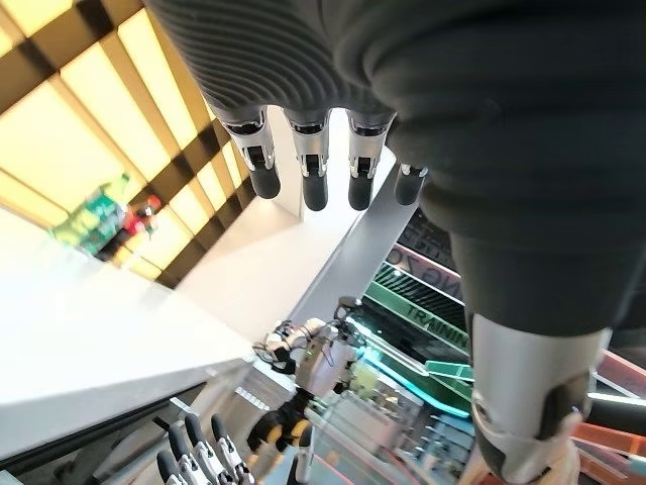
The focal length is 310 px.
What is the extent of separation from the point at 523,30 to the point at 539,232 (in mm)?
36

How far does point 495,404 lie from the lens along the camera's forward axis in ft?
0.369

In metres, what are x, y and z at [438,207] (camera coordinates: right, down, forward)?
(0.026, -0.013, 0.076)

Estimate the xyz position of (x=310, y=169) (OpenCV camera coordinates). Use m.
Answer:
(-0.010, -0.047, 0.163)

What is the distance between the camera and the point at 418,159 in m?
0.071

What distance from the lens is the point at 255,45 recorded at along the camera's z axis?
0.070 metres

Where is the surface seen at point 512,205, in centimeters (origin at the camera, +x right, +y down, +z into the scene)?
(3.6, -1.1, 6.3)

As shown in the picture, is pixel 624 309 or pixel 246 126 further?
pixel 246 126

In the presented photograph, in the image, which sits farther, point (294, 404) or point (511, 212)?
point (294, 404)

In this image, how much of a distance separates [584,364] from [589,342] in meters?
0.011

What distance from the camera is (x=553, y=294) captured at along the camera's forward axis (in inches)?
2.85

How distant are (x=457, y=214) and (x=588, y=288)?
0.107 ft

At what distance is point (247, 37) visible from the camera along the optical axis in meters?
0.068

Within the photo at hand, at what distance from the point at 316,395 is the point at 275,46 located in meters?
1.277

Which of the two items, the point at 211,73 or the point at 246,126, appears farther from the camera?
the point at 246,126

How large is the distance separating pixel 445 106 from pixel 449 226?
0.029 meters

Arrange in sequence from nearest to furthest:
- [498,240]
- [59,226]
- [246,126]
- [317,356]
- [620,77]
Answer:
[620,77] < [498,240] < [246,126] < [59,226] < [317,356]

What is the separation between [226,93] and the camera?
3.45 inches

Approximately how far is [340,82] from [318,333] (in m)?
1.175

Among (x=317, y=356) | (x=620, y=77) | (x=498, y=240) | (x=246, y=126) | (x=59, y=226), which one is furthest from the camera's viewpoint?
(x=317, y=356)

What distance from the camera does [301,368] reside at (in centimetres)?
119.0

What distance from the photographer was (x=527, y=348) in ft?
0.287

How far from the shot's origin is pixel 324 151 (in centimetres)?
15.5
